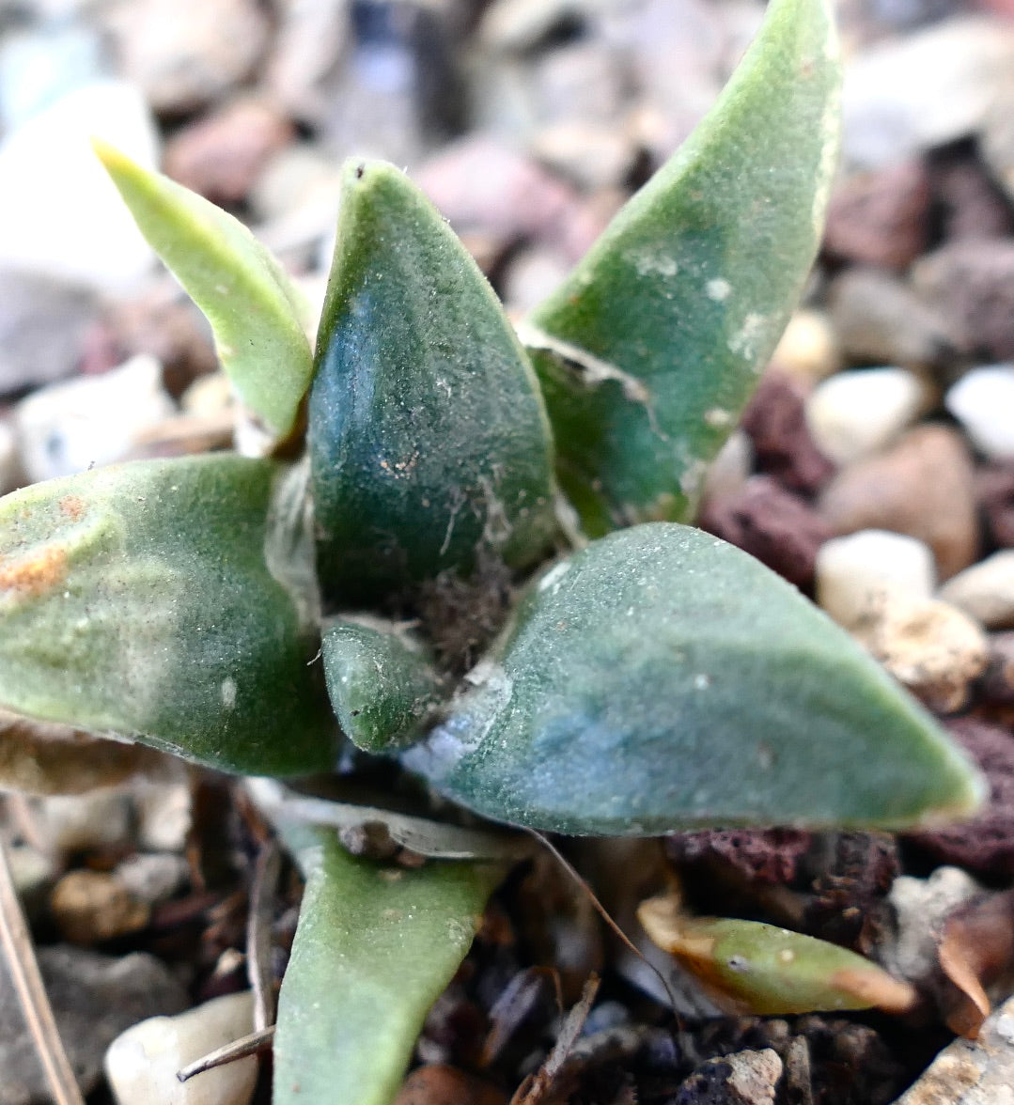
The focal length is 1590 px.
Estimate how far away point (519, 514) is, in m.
0.077
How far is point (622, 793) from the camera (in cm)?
6.3
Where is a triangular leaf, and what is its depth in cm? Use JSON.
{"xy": [686, 704], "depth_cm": 6.2}
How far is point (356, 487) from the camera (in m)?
0.074
